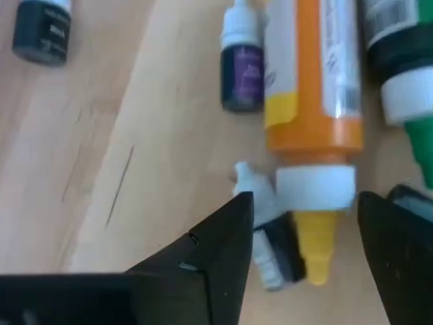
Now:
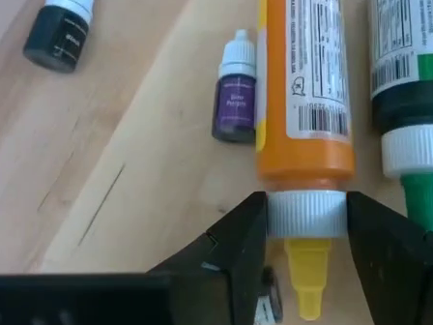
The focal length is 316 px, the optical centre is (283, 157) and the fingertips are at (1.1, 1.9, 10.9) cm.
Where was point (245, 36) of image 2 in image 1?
[245, 1]
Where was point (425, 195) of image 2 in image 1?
[429, 140]
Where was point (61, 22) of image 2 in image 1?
[42, 16]
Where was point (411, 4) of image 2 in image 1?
out of view
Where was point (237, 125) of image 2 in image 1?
[243, 96]
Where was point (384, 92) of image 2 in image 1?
[382, 40]
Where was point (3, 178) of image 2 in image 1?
[22, 175]
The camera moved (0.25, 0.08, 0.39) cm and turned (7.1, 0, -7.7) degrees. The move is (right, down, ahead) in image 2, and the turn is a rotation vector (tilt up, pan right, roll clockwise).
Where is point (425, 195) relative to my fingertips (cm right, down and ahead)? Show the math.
Match in image 1: (429, 140)
Lens distortion: small
Without the rotation = (429, 140) rotated by (-7.1, 0, 7.7) degrees = (428, 199)
Shift in y = 199 - 195 = 4 px, too small to triangulate
Depth ≈ 10.6 cm
Right of the camera = (x - centre x) × depth / focal length = (425 - 283) × 10.6 / 316 = 4.8 cm
Down from the camera = (y - centre y) × depth / focal length = (195 - 157) × 10.6 / 316 = 1.3 cm
From the fingertips = (right, down, depth) - fingertips = (4.8, 1.3, 10.6) - (1.1, 1.9, 10.9) = (3.7, -0.6, -0.3) cm
Between the fingers? maybe
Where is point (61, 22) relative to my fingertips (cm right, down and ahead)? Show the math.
Match in image 1: (42, 16)
Lens distortion: small
Without the rotation = (42, 16) rotated by (-7.1, 0, 7.7) degrees = (72, 32)
Shift in x = 72 - 61 = 11 px
Pixels from centre = 72 - 283 = -211 px
Depth = (focal length × move right - pixels from centre × move ahead) / shift = (316 × 0.25 - (-211) × 0.39) / 11 = (79 - (-82.29)) / 11 = 161.29 / 11 = 14.7 cm
Right of the camera ≈ -10.5 cm
Down from the camera ≈ -6.3 cm
From the fingertips = (right, down, depth) - fingertips = (-10.5, -6.3, 14.7) - (1.1, 1.9, 10.9) = (-11.6, -8.2, 3.8) cm
Between the fingers? no
